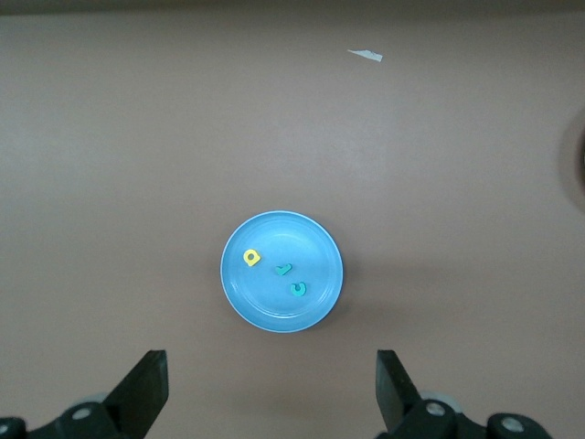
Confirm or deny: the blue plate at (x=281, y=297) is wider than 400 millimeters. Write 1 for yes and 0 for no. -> 0
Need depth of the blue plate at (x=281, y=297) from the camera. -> The blue plate at (x=281, y=297) sits 591 millimeters from the camera.
